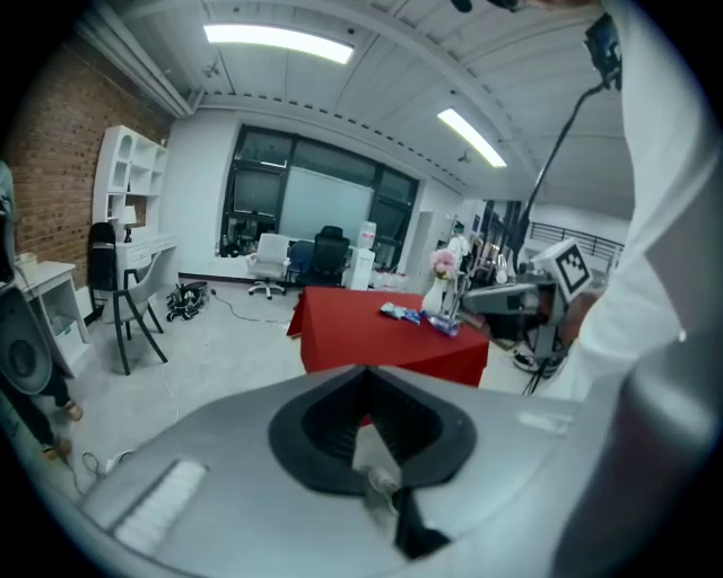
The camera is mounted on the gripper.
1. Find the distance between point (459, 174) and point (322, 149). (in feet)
approximately 9.4 feet
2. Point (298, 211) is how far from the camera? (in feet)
approximately 9.2 feet
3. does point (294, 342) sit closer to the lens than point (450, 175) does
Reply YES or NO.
YES
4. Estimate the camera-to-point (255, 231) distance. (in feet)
approximately 8.6 feet
